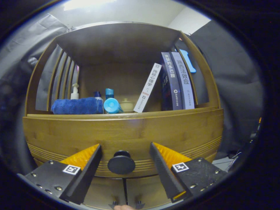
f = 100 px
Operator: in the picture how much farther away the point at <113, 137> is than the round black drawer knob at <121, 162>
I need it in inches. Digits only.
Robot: 1.5
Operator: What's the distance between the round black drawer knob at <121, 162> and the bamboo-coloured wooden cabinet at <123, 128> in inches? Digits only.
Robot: 2.4
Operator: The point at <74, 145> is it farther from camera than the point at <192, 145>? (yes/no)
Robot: no
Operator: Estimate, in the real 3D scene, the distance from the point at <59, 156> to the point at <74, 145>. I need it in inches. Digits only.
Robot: 2.3
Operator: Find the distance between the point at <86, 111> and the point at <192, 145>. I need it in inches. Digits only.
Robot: 11.7
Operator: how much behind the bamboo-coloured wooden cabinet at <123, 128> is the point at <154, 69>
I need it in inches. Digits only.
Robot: 9.4
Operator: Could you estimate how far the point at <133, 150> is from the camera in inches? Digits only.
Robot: 5.5
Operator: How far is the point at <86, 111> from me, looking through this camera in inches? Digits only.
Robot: 10.2
